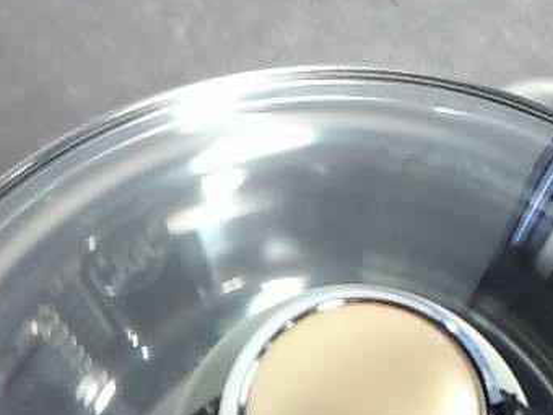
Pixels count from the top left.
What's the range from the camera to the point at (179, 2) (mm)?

448 mm

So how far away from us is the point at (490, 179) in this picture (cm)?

21.7 cm

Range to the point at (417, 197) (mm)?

226 mm

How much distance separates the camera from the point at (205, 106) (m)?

0.224 m

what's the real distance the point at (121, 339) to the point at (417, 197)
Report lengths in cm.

9.9 cm

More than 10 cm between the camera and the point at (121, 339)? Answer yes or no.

yes

